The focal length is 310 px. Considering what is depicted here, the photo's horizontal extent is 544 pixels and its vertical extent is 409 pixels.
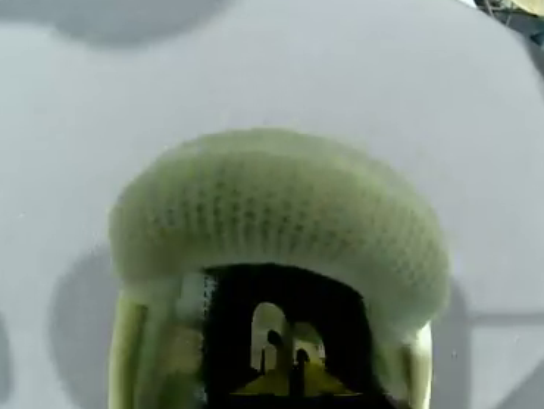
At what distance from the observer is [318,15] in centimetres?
18.8

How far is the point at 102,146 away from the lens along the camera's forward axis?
153 millimetres

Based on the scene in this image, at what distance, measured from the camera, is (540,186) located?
171mm

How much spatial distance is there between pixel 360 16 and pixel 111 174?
193mm

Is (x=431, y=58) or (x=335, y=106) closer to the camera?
(x=335, y=106)

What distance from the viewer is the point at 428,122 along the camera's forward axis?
17.2 cm

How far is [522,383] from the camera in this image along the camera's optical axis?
5.22 inches

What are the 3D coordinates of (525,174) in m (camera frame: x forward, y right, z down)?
(0.172, 0.182, -0.030)

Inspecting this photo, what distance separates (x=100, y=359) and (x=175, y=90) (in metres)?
0.15

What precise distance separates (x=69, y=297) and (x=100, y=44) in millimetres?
162

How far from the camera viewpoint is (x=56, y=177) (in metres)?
0.15

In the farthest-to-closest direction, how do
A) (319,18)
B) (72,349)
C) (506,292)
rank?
(319,18) → (506,292) → (72,349)

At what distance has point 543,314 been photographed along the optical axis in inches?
5.75

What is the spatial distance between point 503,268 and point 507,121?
11.6cm

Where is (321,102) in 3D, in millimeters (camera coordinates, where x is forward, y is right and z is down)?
(168, 26, -58)

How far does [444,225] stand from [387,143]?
0.186ft

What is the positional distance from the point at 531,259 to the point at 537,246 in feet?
0.04

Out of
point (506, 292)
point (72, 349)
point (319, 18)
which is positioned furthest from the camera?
point (319, 18)

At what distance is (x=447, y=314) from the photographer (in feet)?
0.47

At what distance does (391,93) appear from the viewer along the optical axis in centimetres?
17.4

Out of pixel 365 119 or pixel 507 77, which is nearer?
pixel 365 119

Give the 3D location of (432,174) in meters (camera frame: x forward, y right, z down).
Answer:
(0.162, 0.092, -0.020)

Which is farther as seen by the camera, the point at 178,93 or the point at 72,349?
the point at 178,93
